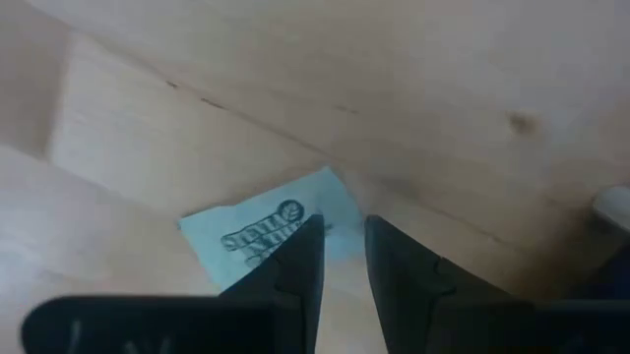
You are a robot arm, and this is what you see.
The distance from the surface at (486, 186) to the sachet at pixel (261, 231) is 7.9 centimeters.
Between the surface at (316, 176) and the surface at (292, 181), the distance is 0.8 centimeters.
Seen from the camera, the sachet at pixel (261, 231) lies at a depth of 11.6 centimeters.
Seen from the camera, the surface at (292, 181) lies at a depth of 10.8 centimeters.
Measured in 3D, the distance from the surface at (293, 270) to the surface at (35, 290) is 14.0 centimeters.
